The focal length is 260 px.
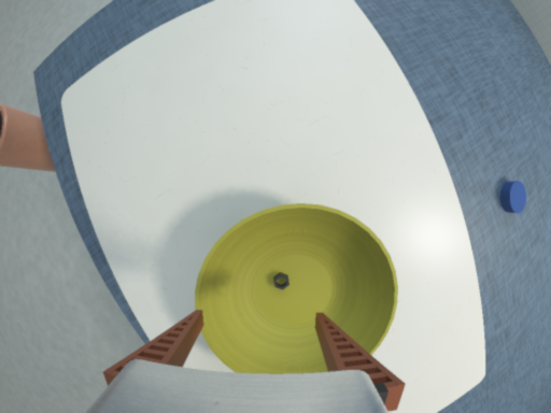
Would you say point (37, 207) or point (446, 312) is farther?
point (37, 207)

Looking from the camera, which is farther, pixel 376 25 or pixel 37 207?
pixel 37 207

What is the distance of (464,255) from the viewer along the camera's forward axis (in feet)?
0.740

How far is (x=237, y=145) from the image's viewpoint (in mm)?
220

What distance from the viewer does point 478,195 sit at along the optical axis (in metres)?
0.225

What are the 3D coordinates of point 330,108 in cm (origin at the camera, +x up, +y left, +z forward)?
(8.9, -5.0, 22.0)

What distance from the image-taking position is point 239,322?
8.26 inches

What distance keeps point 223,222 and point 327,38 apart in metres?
0.206

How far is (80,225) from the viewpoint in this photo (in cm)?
22.3

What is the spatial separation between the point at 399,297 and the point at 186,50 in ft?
1.070

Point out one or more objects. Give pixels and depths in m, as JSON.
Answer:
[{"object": "nut", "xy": [281, 285], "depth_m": 0.217}, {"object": "bowl", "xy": [319, 280], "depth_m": 0.221}, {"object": "cap", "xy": [513, 197], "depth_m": 0.209}]

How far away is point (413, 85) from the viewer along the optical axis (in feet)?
0.726

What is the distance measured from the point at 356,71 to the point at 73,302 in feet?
4.704

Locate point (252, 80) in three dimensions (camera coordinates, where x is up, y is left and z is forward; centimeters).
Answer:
(11.6, 2.1, 21.9)

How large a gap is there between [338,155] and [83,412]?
6.769 ft

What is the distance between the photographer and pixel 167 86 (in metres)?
0.218

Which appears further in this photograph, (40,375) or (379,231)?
(40,375)

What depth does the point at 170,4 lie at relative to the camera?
0.708 feet
